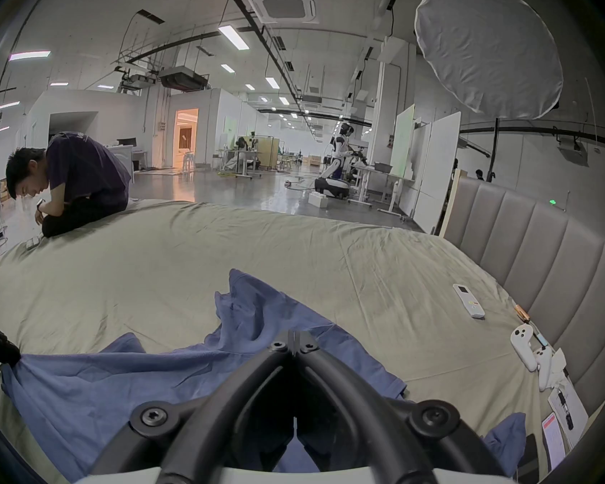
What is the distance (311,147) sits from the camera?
648.1 cm

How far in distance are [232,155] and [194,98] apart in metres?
2.664

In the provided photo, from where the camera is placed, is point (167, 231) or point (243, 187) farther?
point (243, 187)

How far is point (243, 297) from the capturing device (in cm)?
34.4

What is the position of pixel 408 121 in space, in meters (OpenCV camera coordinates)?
(2.005, -2.255, 3.068)

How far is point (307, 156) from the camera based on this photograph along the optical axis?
6528 millimetres

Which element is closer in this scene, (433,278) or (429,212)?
(433,278)

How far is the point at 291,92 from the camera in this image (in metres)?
6.054

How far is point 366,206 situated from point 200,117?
613.5cm

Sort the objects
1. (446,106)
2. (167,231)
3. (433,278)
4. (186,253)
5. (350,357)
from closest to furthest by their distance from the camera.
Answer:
(350,357) < (186,253) < (433,278) < (167,231) < (446,106)

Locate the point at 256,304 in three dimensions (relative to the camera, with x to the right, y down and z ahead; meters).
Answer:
(-0.079, 0.108, 0.338)

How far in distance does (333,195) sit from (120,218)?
11.973 ft

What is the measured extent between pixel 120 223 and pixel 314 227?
2.550ft

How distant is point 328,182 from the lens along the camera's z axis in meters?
3.853

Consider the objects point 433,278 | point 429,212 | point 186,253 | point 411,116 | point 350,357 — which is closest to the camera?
point 350,357

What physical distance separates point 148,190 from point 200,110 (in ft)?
13.155

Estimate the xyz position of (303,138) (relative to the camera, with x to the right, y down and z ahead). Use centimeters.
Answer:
(4.4, -354.3, 641.6)

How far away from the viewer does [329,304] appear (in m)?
0.384

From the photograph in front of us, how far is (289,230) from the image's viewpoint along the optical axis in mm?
730

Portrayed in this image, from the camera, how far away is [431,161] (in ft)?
8.422

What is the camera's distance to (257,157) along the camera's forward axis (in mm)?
6425

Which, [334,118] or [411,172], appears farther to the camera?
[334,118]

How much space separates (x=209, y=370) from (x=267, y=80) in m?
7.942
